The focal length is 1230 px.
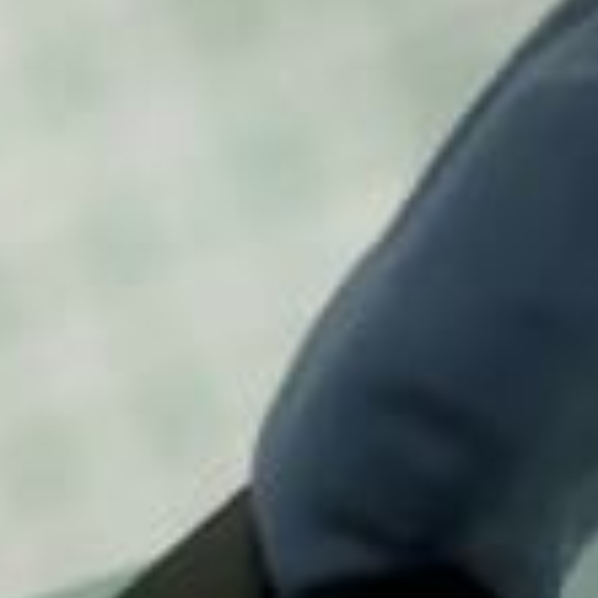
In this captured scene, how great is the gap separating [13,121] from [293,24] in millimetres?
145

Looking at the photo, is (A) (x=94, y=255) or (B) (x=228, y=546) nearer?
(B) (x=228, y=546)

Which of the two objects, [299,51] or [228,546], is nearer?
[228,546]

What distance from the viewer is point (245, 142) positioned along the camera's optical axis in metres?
0.526

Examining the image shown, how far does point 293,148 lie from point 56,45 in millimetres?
123

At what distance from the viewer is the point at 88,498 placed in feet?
1.909

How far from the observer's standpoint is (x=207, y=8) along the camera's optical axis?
0.522 m

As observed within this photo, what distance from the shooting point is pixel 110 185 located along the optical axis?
21.74 inches

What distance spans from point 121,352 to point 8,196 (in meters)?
0.091

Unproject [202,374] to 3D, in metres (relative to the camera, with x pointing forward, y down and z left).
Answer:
(0.551, 0.034, 0.043)

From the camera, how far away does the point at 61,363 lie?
1.893 feet

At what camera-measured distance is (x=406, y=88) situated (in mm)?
496

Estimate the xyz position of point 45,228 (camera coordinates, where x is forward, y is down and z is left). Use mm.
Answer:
(568, -32, 117)

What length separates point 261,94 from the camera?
51.9 centimetres

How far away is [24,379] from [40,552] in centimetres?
8.4

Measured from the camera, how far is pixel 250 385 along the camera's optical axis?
1.780 feet

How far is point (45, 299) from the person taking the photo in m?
0.574

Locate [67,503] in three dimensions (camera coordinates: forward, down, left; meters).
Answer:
(0.587, 0.097, 0.110)

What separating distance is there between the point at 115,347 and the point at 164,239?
0.187 ft

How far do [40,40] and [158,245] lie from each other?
108 mm
